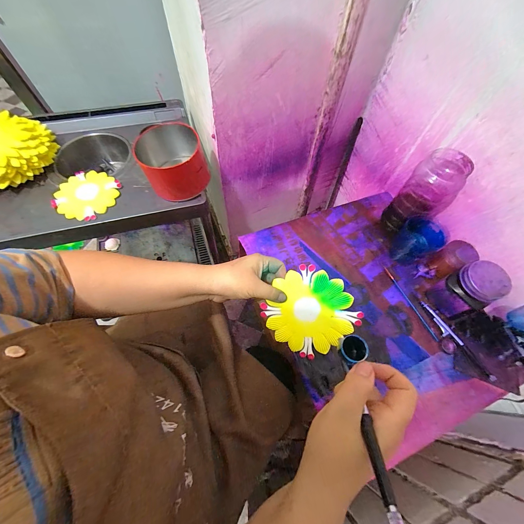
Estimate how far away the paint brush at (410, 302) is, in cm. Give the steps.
Edges: (384, 268), (439, 342)
Physical size parallel to the image plane: about 17.4 cm
Size in the image = sqrt((439 - 384)^2 + (342 - 268)^2) = 92 px
Focal length: about 230 px
Depth = focal length * physical size / size in the image = 230 * 17.4 / 92 = 43.5 cm
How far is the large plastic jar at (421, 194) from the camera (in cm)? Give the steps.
Edges: (453, 149), (392, 231)
Physical size parallel to the image plane: about 20.1 cm
Size in the image = sqrt((453 - 392)^2 + (231 - 149)^2) = 102 px
Depth = focal length * physical size / size in the image = 230 * 20.1 / 102 = 45.3 cm
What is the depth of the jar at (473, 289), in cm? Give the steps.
Edges: (435, 309), (505, 270)
Physical size parallel to the image plane: about 13.8 cm
Size in the image = sqrt((505 - 435)^2 + (309 - 270)^2) = 80 px
Depth = focal length * physical size / size in the image = 230 * 13.8 / 80 = 39.7 cm
